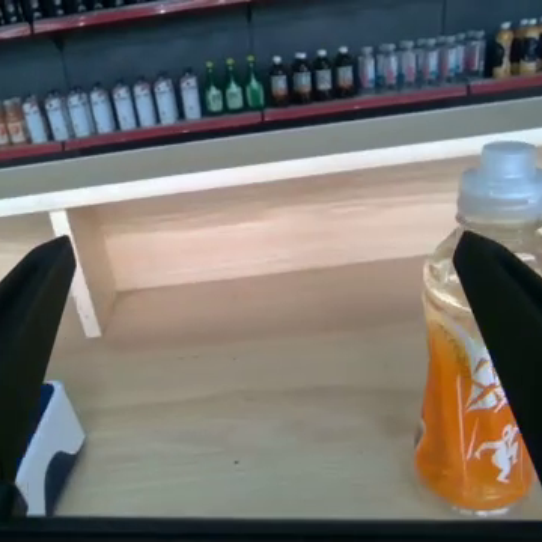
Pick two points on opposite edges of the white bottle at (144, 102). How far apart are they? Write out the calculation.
Real span ≈ 18.7 cm
Edges: (140, 77), (148, 126)
Apparent span = √((148 - 140)² + (126 - 77)²) = 50 px
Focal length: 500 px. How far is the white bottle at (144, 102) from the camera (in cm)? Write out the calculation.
Depth = focal length · real span / apparent span = 500 · 18.7 / 50 = 187.0 cm
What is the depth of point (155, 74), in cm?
198.7
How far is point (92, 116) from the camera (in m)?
1.906
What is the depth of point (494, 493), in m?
0.290
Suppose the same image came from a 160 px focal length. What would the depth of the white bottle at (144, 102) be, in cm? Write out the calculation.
Depth = focal length · real span / apparent span = 160 · 18.7 / 50 = 59.8 cm
